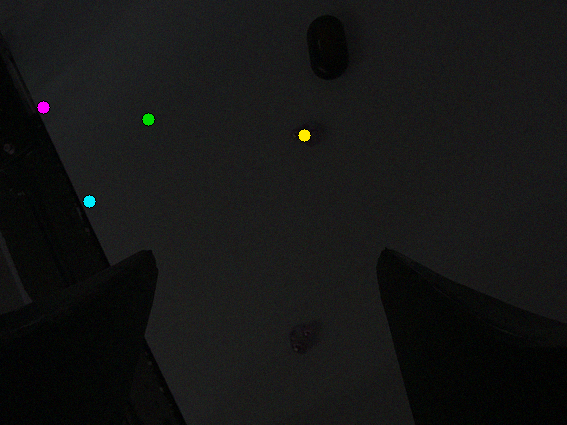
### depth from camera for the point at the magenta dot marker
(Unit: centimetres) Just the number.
48.2

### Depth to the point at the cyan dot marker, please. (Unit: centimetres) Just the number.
46.3

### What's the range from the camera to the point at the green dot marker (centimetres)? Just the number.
45.1

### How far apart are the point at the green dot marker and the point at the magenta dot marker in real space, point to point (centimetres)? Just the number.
15.6

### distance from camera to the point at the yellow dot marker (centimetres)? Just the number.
41.0

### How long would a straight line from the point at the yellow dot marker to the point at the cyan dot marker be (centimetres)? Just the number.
27.8

